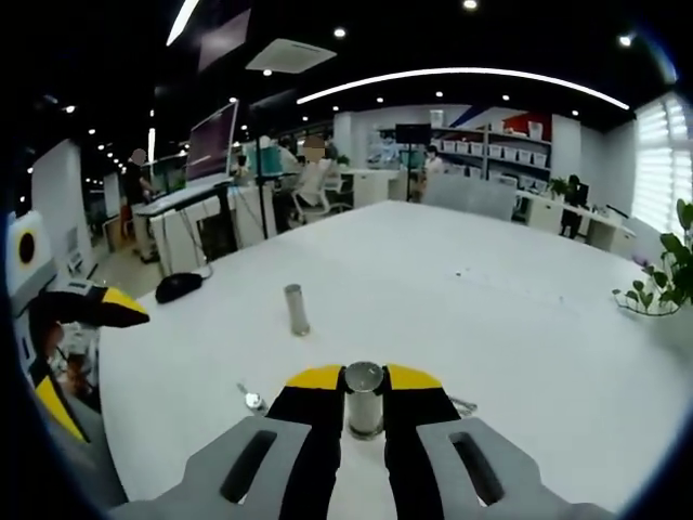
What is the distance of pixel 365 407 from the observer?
0.346 ft

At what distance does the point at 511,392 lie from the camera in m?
0.170

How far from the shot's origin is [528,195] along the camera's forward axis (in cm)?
216.3

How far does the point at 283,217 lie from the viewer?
2.295m

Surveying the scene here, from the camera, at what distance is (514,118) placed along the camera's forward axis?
3388mm

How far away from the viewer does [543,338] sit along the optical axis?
229 mm

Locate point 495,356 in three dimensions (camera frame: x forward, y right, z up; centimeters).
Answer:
(21.9, 16.1, -10.9)

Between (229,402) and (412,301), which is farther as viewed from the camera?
(412,301)

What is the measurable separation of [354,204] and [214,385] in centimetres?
362.2

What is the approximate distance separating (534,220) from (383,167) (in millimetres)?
3500

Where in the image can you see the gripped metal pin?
[365,400]

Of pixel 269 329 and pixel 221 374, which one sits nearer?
pixel 221 374

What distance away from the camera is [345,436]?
6.01 inches

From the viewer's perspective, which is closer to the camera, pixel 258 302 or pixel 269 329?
pixel 269 329

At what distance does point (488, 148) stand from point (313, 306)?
16.868ft

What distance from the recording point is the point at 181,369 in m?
0.193

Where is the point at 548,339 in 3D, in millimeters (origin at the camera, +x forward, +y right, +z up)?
(225, 265, -105)

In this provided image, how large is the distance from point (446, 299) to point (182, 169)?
531.6 cm
